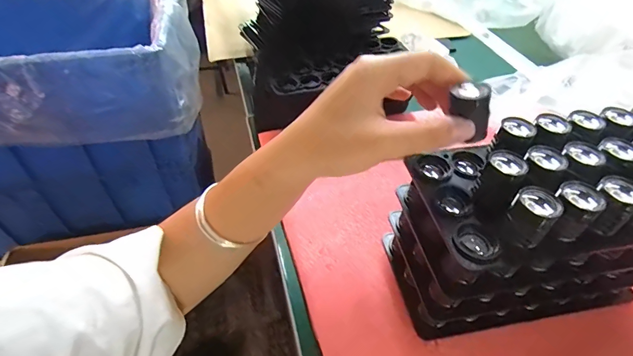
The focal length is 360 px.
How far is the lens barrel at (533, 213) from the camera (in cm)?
20.8
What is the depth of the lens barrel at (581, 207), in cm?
21.2
